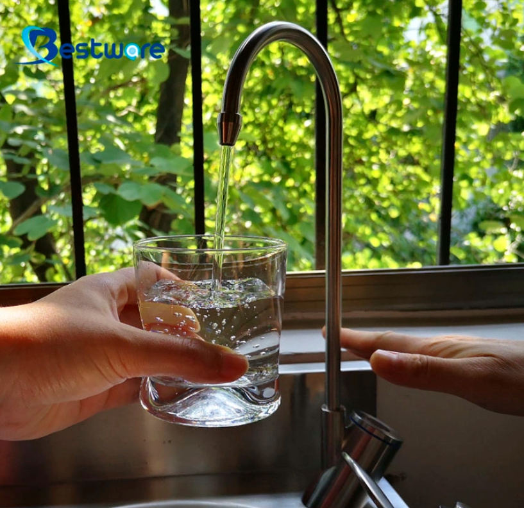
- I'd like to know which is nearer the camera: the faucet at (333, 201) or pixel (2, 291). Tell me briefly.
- The faucet at (333, 201), I think.
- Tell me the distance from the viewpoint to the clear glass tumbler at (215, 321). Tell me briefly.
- 0.485 metres, roughly.
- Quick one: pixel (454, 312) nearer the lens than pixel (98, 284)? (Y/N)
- N.
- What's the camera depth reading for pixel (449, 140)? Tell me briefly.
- Roughly 0.784 metres.
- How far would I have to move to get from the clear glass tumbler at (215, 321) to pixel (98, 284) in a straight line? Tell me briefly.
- My estimate is 0.104 metres.
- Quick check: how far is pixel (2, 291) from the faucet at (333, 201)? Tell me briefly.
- Straight line: 0.318 metres.
